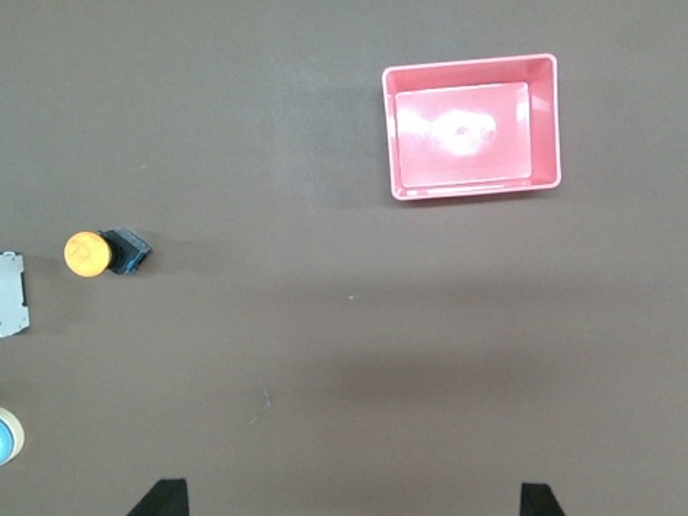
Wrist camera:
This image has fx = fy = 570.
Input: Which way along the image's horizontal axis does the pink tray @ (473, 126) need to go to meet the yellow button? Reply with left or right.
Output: Left.
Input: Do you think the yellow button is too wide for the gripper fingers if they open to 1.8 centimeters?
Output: Yes.
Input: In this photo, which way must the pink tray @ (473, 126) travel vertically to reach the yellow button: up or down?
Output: Down.
